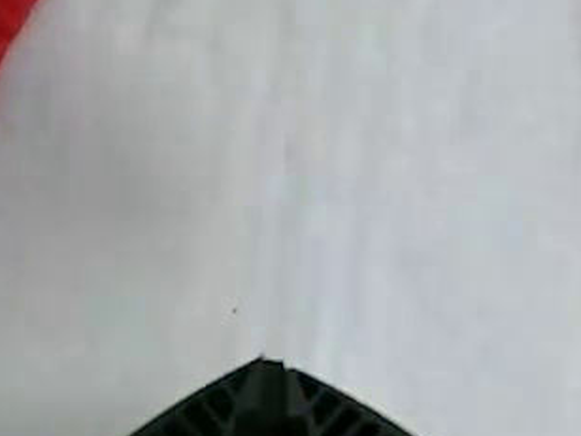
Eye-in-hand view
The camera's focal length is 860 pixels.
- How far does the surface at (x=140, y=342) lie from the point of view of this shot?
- Its depth is about 173 millimeters.
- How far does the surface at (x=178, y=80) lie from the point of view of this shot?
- Its depth is about 163 millimeters.
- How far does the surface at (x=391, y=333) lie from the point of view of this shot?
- Its depth is about 166 millimeters.
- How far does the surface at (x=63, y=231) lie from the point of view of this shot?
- Its depth is about 170 millimeters.
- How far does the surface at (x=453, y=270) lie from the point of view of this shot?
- Its depth is about 163 millimeters.
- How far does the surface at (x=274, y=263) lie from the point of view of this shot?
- Its depth is about 167 millimeters.
